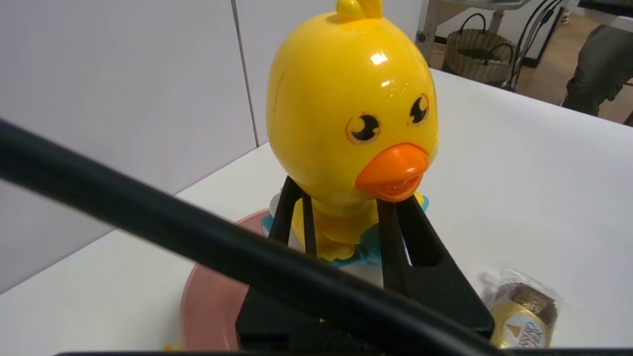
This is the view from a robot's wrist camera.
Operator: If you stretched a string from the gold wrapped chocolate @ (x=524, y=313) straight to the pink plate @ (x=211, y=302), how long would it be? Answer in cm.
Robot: 22cm.
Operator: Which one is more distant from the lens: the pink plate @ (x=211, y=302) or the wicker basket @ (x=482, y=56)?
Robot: The wicker basket.
